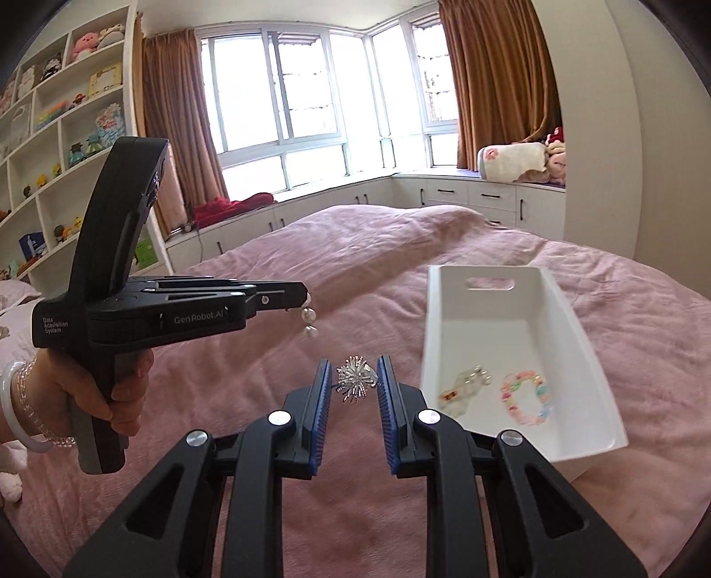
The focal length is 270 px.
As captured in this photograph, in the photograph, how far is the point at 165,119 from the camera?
1238 millimetres

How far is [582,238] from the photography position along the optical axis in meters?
0.88

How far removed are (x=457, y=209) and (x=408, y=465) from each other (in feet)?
2.76

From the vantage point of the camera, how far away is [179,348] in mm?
420

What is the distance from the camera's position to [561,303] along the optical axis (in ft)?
0.85

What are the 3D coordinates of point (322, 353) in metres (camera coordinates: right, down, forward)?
(-0.046, 0.082, 0.382)

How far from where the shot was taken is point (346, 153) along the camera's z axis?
2475mm

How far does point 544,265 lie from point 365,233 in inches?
20.36

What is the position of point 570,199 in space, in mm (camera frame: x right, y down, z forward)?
(943, -420, 865)

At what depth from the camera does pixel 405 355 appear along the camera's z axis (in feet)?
1.21

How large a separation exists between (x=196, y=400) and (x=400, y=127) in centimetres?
300.1

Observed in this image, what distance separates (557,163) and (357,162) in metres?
2.00

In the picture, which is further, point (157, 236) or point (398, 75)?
point (398, 75)

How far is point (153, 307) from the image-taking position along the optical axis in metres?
0.09

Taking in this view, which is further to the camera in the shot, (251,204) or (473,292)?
(251,204)

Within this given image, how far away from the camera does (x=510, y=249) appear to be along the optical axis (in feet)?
1.95

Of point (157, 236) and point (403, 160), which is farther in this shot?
point (403, 160)

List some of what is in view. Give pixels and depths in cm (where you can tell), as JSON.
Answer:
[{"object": "pastel bead bracelet", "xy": [527, 398]}, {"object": "spiky silver ornament", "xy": [353, 383], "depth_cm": 12.8}, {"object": "pearl earring", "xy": [308, 320]}]
